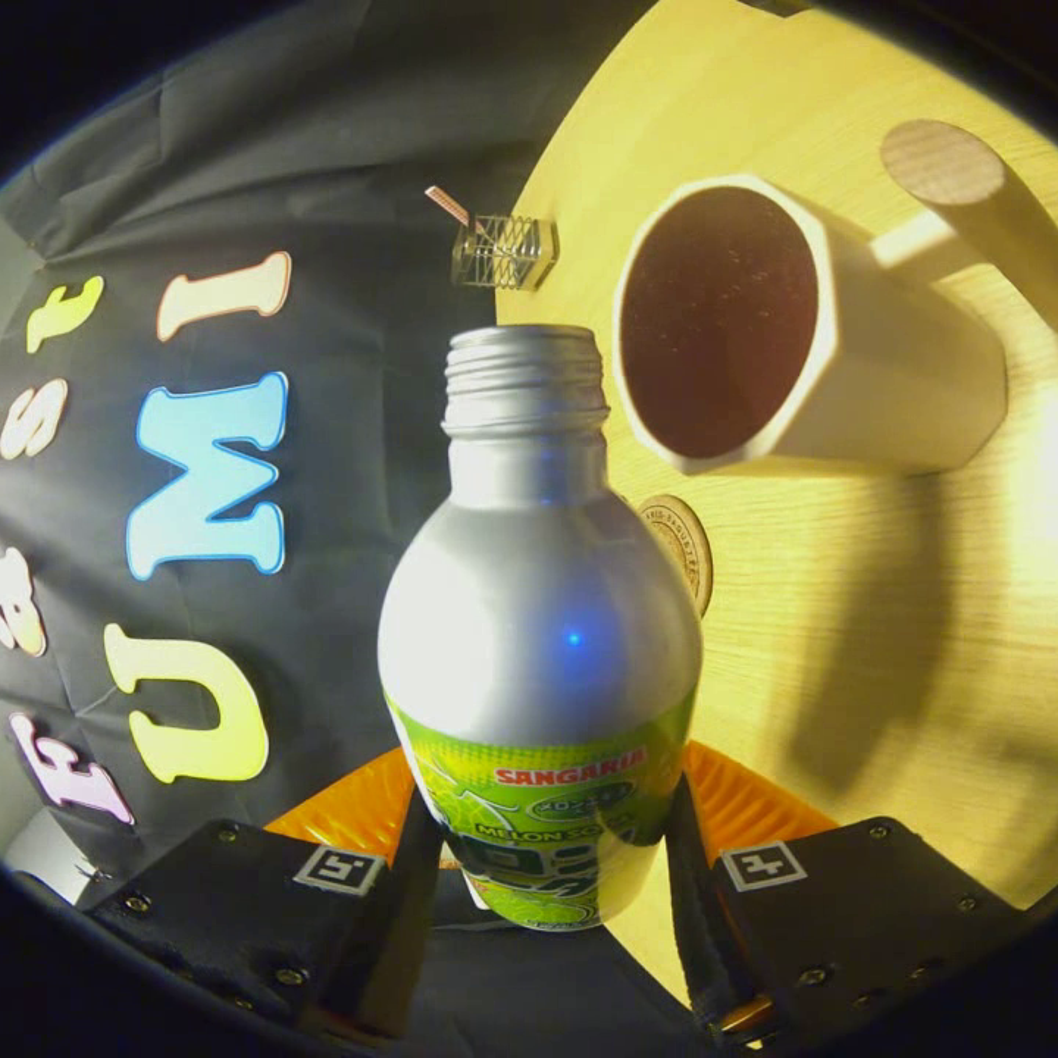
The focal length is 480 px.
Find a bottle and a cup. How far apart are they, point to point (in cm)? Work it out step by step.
Bottle: pixel (537, 626), depth ≈ 7.2 cm
Cup: pixel (830, 387), depth ≈ 7.1 cm
Offset in the image plane ≈ 7.0 cm
Depth offset = 7.2 - 7.1 = 0.1 cm
Total distance = √(offset in the image plane² + depth offset²) = √(7.0² + 0.1²) = 7.0 cm
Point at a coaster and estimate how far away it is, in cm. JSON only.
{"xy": [675, 523], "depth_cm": 29.8}
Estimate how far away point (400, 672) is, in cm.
8.0
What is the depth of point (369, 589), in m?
0.63
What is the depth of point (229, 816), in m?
0.52
